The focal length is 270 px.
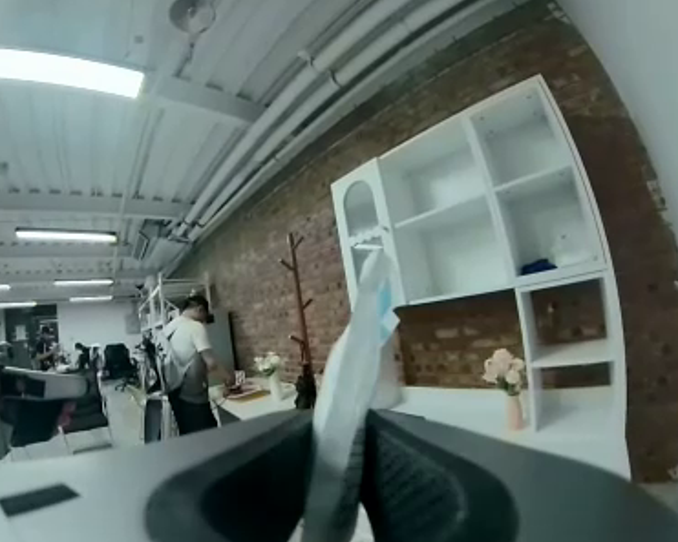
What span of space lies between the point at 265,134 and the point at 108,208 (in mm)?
2296

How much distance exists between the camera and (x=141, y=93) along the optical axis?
1.318 metres

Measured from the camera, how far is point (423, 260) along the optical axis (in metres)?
1.226

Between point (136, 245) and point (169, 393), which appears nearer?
point (169, 393)

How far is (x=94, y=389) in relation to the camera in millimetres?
2222

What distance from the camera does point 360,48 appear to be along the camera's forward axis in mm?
1266

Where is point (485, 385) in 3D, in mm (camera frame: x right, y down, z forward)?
(668, 522, 1125)

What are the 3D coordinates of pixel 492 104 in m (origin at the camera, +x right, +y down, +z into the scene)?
(0.537, -0.582, 0.817)

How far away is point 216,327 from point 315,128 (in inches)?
86.95

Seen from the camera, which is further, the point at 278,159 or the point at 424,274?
the point at 278,159

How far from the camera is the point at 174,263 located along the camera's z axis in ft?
14.808

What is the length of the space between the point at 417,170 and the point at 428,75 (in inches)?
23.19

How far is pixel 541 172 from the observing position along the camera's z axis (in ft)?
2.360

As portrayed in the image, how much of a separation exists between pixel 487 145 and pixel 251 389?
86.31 inches

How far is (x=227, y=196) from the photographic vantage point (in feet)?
8.065

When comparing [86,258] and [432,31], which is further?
[86,258]

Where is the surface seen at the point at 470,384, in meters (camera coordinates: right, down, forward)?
(0.617, 0.527, 1.172)

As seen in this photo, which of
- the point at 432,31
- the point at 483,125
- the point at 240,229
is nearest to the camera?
the point at 483,125

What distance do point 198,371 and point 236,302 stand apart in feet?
4.385

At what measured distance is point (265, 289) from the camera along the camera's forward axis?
7.948 ft

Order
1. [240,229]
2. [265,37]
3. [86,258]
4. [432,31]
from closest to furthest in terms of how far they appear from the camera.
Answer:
[432,31] → [265,37] → [240,229] → [86,258]

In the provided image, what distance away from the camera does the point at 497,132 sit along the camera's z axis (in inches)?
38.74

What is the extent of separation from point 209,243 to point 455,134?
10.761 ft
